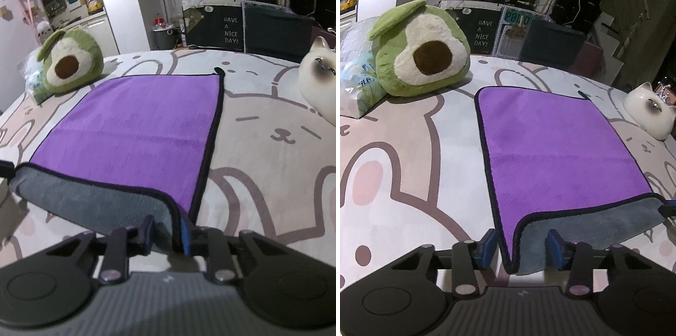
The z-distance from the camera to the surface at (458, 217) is 18.6 centimetres.
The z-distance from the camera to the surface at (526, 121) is 30.2 centimetres.
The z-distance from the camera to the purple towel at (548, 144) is 27.8 centimetres.
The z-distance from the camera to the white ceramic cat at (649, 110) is 41.6 centimetres.
